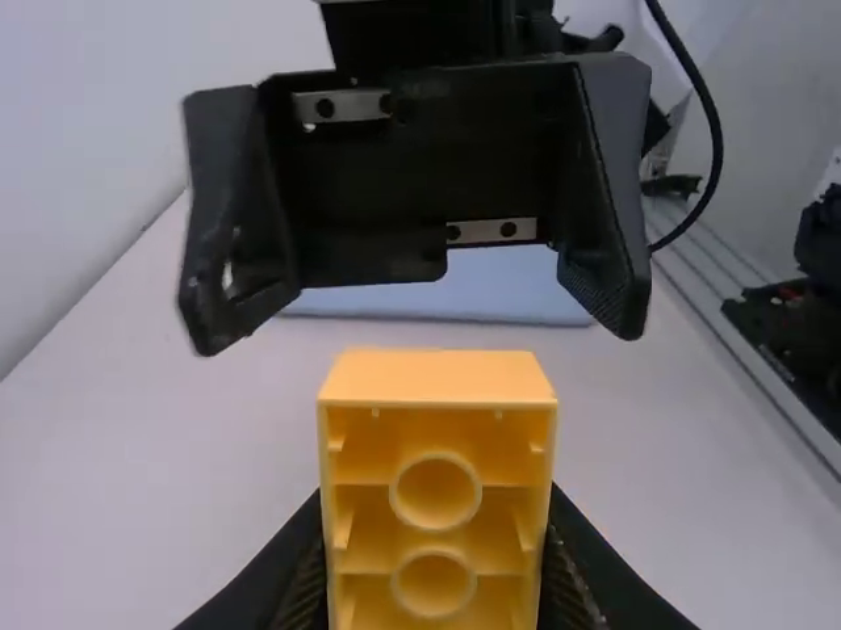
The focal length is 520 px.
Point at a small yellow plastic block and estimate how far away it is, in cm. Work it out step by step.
Pixel: (436, 439)
Edge pixels: (322, 489), (549, 489)
Apparent span = 549 - 322 = 227 px
True span: about 3.2 cm
Distance = focal length * true span / apparent span = 520 * 3.2 / 227 = 7.3 cm
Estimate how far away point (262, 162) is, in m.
0.141
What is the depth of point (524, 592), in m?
0.077
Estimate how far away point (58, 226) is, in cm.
53.0
